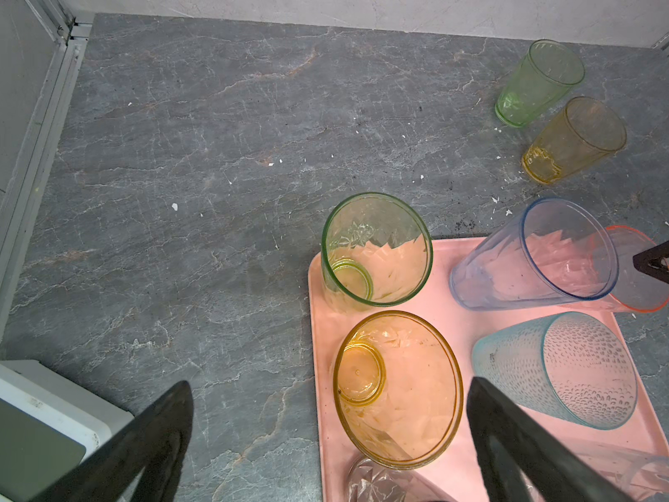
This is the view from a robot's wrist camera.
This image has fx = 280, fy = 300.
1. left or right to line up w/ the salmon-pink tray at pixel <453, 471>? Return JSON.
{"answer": "right"}
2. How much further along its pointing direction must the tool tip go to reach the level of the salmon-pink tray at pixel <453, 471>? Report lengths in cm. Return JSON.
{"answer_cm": 9}
